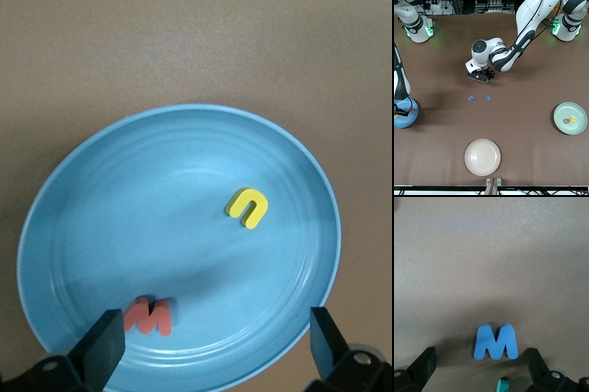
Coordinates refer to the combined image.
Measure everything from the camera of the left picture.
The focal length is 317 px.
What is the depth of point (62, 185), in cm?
16.4
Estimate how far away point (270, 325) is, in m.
0.24
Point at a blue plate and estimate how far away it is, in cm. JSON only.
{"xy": [98, 212], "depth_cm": 18.7}
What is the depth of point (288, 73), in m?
0.20
